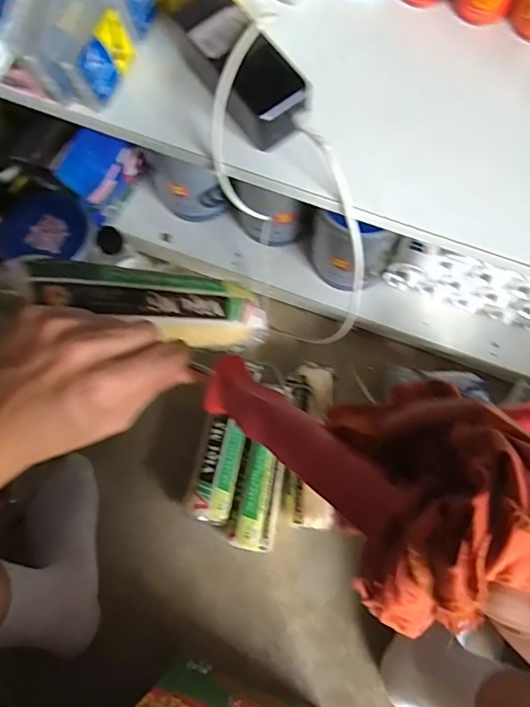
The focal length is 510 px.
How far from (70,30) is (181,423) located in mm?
471

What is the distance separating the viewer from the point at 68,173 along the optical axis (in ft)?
2.045

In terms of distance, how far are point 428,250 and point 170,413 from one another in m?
0.407

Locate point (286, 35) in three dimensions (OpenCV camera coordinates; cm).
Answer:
(2.1, -31.5, 49.5)

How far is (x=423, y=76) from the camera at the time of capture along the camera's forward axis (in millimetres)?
511

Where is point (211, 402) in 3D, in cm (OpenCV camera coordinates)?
(-3.2, 2.9, 30.9)

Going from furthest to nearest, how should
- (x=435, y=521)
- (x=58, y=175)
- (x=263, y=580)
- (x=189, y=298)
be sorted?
(x=263, y=580), (x=58, y=175), (x=189, y=298), (x=435, y=521)

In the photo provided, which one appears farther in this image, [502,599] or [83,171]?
[83,171]

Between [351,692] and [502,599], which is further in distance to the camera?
[351,692]

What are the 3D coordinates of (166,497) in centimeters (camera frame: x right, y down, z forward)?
(-13.3, 19.5, 70.6)

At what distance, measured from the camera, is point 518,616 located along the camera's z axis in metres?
0.187

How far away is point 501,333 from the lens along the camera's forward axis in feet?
2.266

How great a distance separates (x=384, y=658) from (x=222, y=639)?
0.206 meters

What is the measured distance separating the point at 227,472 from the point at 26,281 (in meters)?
0.397

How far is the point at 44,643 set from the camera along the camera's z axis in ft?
1.894

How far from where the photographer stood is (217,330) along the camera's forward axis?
0.425 metres

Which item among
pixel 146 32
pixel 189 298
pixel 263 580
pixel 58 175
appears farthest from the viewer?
pixel 263 580

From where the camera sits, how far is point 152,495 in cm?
70.5

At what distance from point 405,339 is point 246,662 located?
0.472 m

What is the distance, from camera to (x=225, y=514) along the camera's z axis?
66.2 cm

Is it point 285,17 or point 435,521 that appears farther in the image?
point 285,17

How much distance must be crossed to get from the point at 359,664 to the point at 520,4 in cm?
74.5

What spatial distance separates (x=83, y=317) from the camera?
30.8 cm
